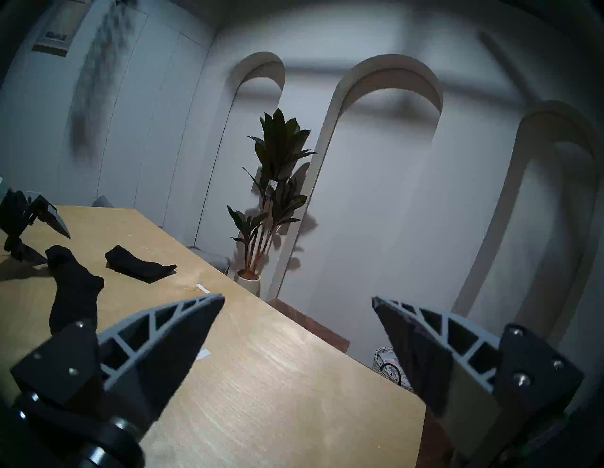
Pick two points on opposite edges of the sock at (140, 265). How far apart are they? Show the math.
Physical span ≈ 15.1 cm
Edge pixels: (105, 254), (167, 275)
Span in pixels = √((167 - 105)² + (275 - 254)²) = 65 px
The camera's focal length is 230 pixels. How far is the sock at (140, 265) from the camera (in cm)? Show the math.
Distance from the camera = focal length · physical span / span in pixels = 230 · 15.1 / 65 = 53.4 cm
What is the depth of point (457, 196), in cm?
132.1
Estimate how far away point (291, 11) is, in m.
1.862
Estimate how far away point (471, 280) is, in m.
1.430
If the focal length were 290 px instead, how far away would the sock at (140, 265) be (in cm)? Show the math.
Distance from the camera = focal length · physical span / span in pixels = 290 · 15.1 / 65 = 67.4 cm
